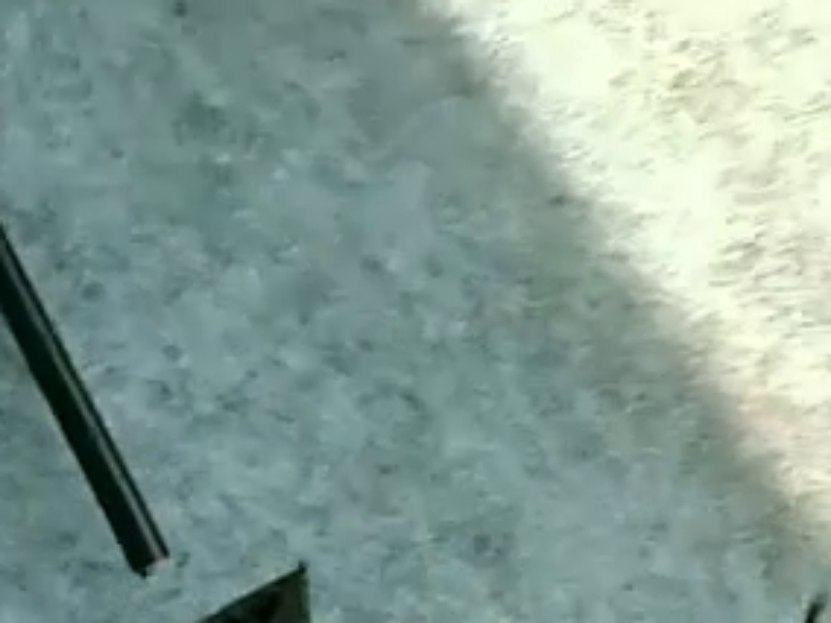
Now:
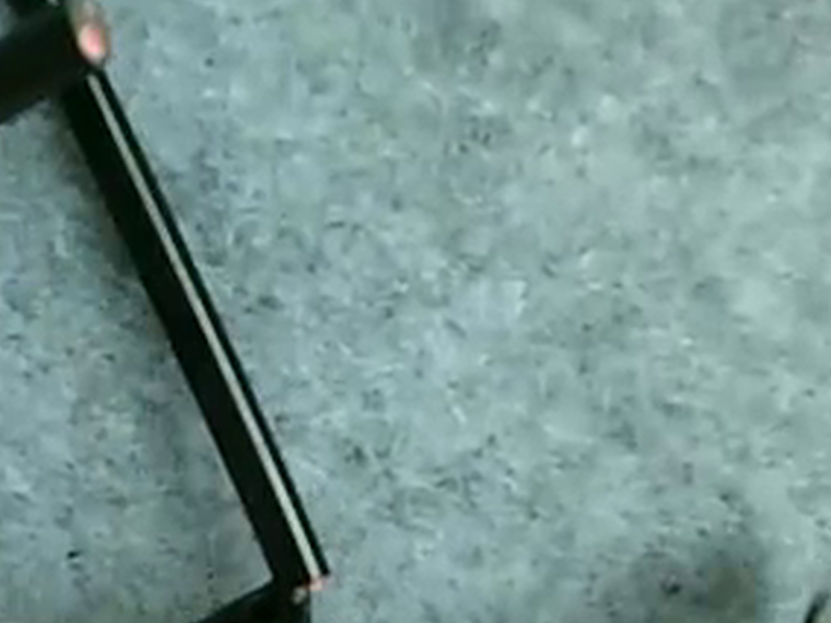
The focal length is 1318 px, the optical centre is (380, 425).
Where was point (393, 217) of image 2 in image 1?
[169, 232]
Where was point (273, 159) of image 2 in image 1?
[91, 200]
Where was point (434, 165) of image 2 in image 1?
[191, 198]
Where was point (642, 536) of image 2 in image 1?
[348, 432]
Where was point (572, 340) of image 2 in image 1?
[287, 303]
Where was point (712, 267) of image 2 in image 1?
[365, 250]
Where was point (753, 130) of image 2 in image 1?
[377, 165]
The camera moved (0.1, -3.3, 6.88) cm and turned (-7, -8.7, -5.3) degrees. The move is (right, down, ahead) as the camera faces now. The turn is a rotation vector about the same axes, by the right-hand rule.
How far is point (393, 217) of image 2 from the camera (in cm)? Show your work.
Match in image 1: (169, 232)
Lens distortion: small
Corrected for the turn = (169, 232) rotated by (7, 8.7, 5.3) degrees = (394, 57)
Disparity in y = 57 − 217 = -160 px
Pixels from centre = 57 − 425 = -368 px
Depth = (focal length × move down − pixels from centre × move ahead) / disparity = (1318 × (-3.3) − (-368) × 6.88) / (-160) = (-4349.4 − (-2531.84)) / (-160) = -1817.56 / (-160) = 11.4 cm
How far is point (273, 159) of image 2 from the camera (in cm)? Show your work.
Match in image 1: (91, 200)
Lens distortion: small
Corrected for the turn = (91, 200) rotated by (7, 8.7, 5.3) degrees = (320, 19)
Disparity in y = 19 − 159 = -140 px
Pixels from centre = 19 − 425 = -406 px
Depth = (focal length × move down − pixels from centre × move ahead) / disparity = (1318 × (-3.3) − (-406) × 6.88) / (-140) = (-4349.4 − (-2793.28)) / (-140) = -1556.12 / (-140) = 11.1 cm
